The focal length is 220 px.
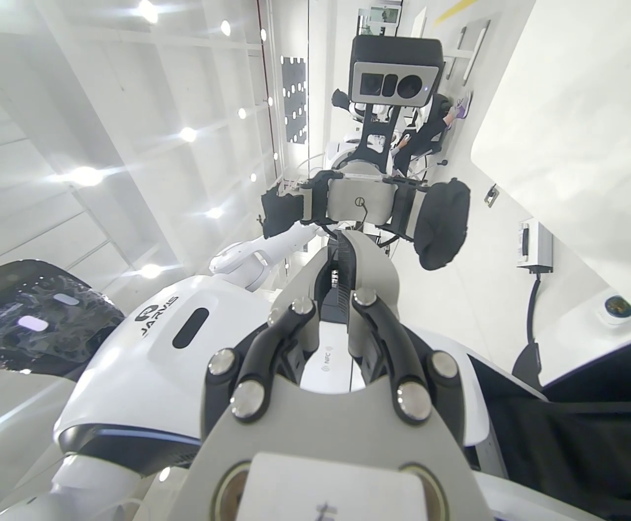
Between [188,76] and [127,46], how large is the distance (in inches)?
39.95

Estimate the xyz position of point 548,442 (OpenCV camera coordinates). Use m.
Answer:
(0.448, 0.415, 0.457)

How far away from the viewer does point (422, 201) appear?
0.561 feet

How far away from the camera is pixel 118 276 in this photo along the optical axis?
4000mm

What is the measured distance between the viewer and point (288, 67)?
6410 millimetres

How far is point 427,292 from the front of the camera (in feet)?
8.048

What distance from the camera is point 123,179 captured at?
12.677 ft

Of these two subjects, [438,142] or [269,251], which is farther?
[438,142]

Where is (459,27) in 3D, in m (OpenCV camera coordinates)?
(1.499, -2.596, 2.641)

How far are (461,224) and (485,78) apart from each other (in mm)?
2590

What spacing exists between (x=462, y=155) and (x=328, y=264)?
2.542m

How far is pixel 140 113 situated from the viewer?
391.7 cm

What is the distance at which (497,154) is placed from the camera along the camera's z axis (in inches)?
18.85

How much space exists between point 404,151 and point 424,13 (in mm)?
1152

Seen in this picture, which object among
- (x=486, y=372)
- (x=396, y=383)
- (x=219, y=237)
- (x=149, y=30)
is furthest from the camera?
(x=219, y=237)

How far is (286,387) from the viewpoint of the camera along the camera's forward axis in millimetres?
62

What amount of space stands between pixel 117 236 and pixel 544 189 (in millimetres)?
5519

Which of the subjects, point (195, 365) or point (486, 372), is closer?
point (195, 365)

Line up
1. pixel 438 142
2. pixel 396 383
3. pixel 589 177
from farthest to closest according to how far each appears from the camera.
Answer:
1. pixel 438 142
2. pixel 589 177
3. pixel 396 383

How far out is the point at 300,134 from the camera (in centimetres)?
709.7

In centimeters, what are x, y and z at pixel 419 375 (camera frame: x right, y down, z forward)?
(2.5, 3.8, 6.4)

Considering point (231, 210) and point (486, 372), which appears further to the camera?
point (231, 210)

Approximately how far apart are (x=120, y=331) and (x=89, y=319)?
0.146 meters
